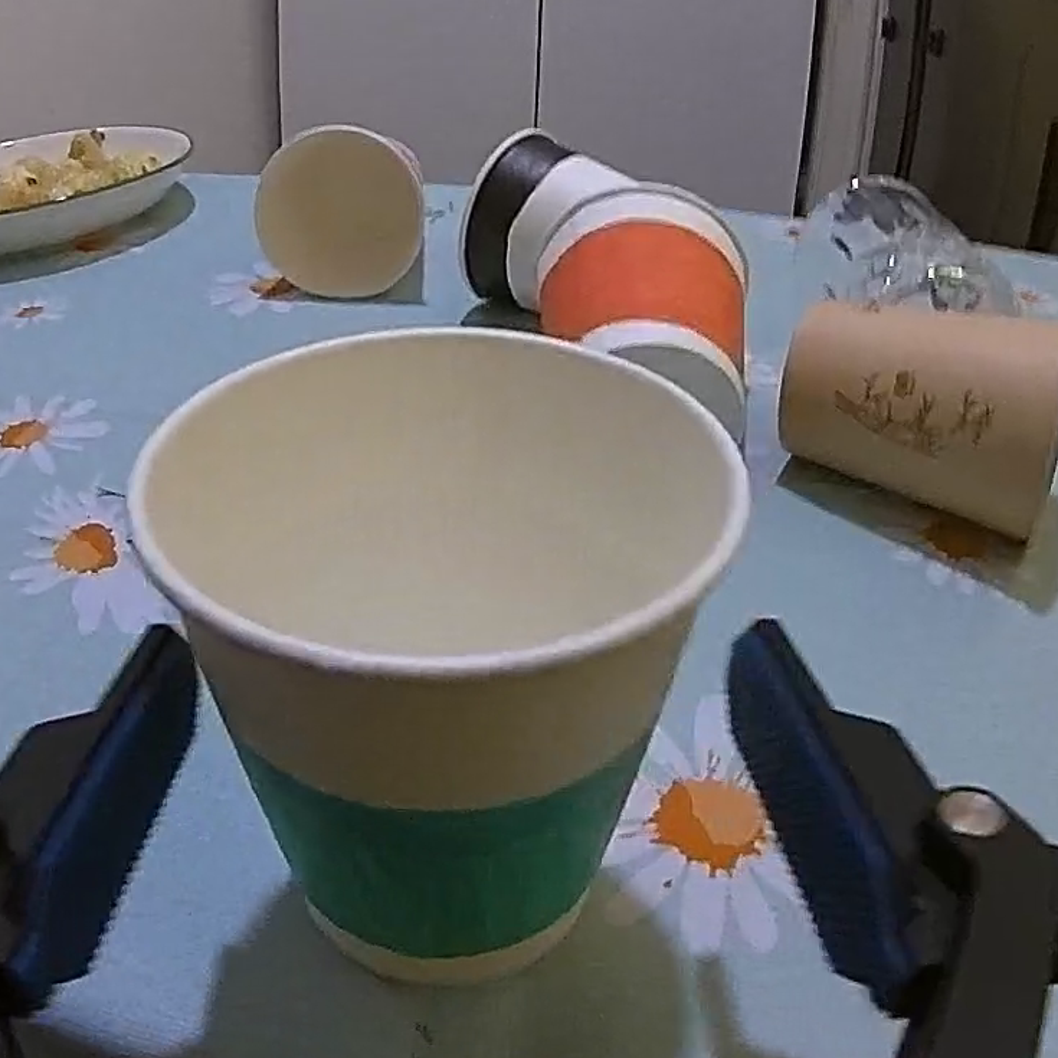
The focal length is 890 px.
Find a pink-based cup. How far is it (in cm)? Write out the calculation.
Position in the image: (338, 209)
Opposite edges: (339, 124), (339, 300)
Size in pixels = 300 − 124 = 176 px
Physical size ≈ 7.7 cm
Distance from the camera = focal length × physical size / size in pixels = 890 × 7.7 / 176 = 38.9 cm
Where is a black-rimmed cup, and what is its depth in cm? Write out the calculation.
Position in the image: (518, 231)
Opposite edges: (469, 287), (575, 152)
Size in pixels = √((575 − 469)² + (287 − 152)²) = 172 px
Physical size ≈ 7.0 cm
Distance from the camera = focal length × physical size / size in pixels = 890 × 7.0 / 172 = 36.2 cm
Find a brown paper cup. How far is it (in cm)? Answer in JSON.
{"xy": [929, 410], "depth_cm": 22.2}
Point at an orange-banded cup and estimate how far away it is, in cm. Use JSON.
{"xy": [648, 295], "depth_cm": 24.7}
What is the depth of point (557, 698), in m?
0.083
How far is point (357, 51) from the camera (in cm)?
157.6
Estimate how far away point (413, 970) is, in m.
0.123
